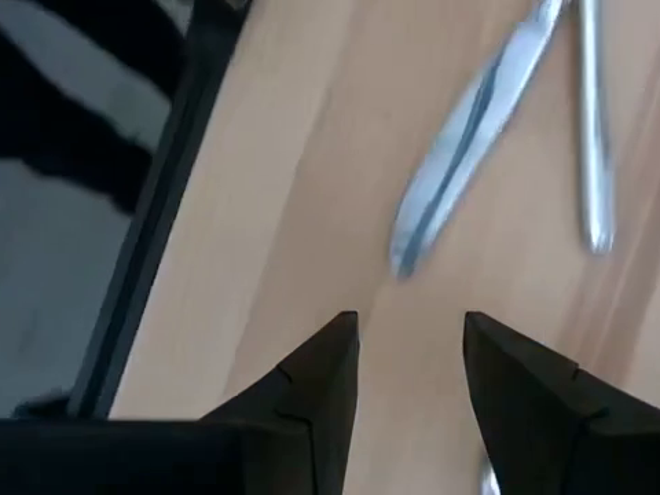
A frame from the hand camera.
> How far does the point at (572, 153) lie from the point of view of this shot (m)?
0.156 m
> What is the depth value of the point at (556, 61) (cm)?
16.1 cm
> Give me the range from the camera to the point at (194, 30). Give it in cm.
19.5 cm
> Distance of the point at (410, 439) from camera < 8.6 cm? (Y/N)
N
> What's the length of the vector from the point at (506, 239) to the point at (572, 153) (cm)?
4.0 cm
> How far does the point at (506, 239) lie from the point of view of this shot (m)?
0.159 m
